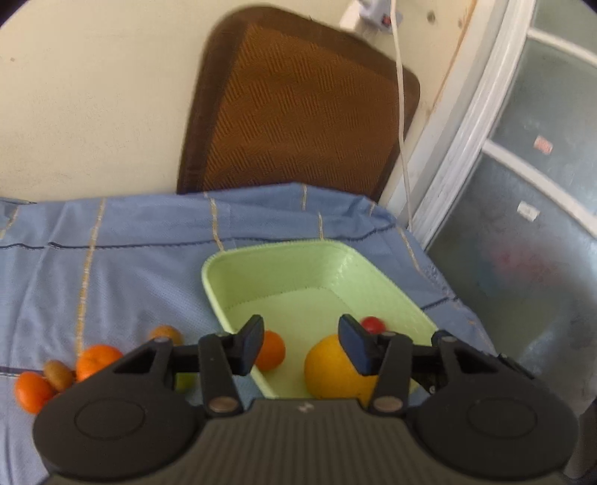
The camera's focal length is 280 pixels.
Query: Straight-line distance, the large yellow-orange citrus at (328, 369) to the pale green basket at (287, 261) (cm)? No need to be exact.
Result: My estimate is 13 cm.
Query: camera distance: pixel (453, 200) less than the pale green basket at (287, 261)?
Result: No
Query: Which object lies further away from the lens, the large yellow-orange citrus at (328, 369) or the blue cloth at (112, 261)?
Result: The blue cloth sits farther back.
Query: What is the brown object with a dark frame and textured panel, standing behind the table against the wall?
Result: a chair backrest
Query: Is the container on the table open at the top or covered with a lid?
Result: open at the top
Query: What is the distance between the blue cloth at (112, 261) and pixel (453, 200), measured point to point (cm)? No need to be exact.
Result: Roughly 54 cm.
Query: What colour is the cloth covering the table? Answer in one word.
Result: Blue
